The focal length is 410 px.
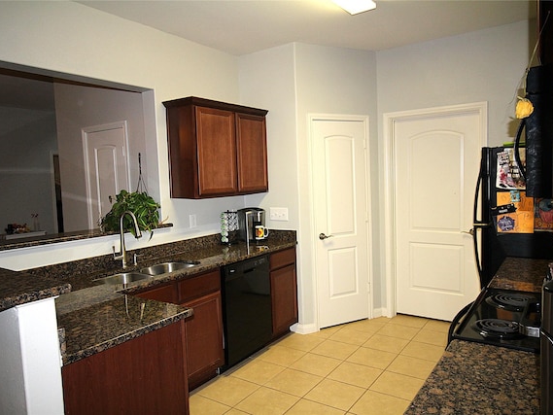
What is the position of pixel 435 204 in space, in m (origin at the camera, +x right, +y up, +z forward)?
(1.63, 0.03, 4.22)

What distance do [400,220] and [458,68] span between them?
5.24 feet

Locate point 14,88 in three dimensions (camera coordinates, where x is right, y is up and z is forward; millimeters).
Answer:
(-3394, 1534, 5161)

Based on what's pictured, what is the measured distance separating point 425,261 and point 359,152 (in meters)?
1.35

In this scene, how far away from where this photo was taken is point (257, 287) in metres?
3.48

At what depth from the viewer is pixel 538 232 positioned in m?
2.80

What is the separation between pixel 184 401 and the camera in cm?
188

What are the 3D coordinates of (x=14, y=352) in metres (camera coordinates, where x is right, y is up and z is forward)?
(-0.84, -0.46, 1.27)

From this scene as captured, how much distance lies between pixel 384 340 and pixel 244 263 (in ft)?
5.11

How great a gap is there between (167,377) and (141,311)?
32 centimetres

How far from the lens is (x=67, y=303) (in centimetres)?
203

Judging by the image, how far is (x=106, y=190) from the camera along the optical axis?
4.28 m

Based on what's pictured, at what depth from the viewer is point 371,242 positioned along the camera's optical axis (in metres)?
4.40

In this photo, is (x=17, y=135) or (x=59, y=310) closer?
(x=59, y=310)

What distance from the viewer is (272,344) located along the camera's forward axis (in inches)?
148

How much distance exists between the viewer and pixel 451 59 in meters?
3.98

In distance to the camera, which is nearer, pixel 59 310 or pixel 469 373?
pixel 469 373

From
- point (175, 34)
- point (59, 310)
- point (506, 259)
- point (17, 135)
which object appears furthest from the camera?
point (17, 135)

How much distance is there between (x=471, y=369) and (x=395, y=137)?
11.2 ft

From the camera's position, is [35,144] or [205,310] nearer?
[205,310]

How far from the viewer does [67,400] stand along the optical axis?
1459mm

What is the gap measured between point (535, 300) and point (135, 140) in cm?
333

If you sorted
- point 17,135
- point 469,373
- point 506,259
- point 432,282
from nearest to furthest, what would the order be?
point 469,373 < point 506,259 < point 432,282 < point 17,135
